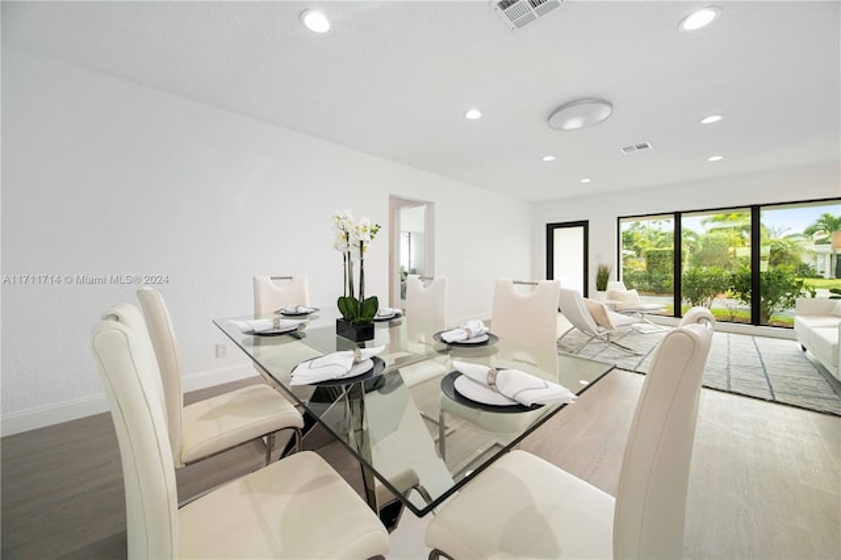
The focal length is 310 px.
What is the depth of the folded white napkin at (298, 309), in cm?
237.3
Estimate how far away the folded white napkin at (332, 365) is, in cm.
110.2
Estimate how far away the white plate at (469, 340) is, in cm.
160.7
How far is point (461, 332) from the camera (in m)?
1.65
